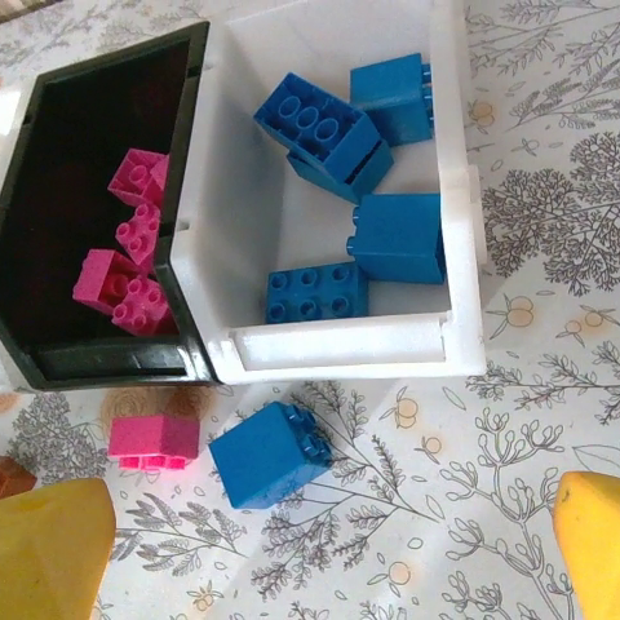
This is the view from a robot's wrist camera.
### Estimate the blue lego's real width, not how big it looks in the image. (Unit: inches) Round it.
2 in

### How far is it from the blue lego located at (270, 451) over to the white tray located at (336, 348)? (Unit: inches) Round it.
2 in

